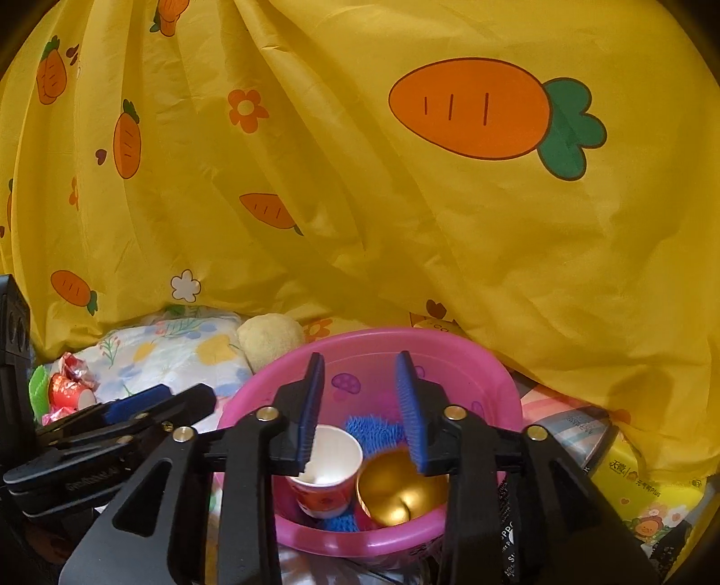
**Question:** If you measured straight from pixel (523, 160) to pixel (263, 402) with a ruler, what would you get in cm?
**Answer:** ~29.5 cm

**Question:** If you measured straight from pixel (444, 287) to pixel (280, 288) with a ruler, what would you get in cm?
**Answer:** ~41.2 cm

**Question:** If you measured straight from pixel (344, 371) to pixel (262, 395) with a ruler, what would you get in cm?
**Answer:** ~10.2 cm

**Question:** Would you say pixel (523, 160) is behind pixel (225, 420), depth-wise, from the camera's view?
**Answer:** no

